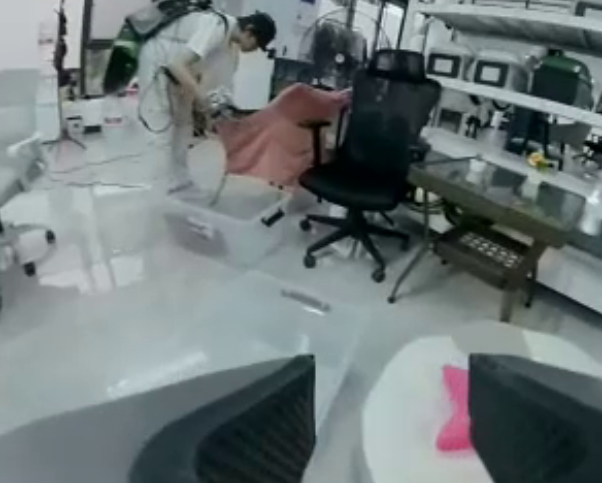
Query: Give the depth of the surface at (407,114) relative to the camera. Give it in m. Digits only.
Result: 1.57
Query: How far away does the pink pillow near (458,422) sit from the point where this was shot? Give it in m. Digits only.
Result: 0.65
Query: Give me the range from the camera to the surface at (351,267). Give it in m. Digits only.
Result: 1.67
